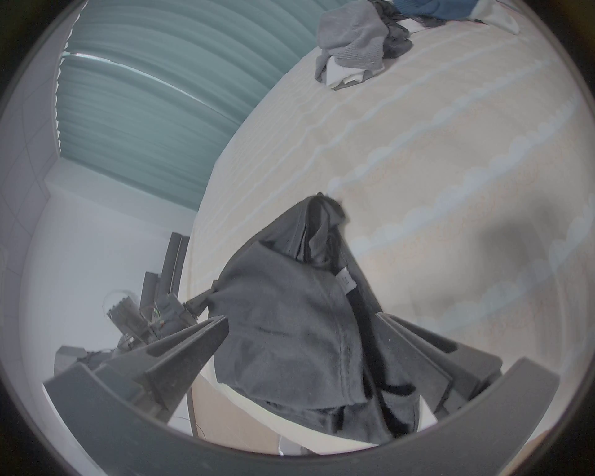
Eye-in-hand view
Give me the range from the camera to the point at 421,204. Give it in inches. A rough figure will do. 4 in
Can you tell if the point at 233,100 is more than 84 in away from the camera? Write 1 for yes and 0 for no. 0
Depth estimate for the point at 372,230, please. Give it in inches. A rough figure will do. 5 in
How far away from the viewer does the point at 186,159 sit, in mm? 1526 mm
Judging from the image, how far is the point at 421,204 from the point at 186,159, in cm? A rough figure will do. 218 cm
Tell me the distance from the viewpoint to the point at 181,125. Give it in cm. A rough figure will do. 116 cm
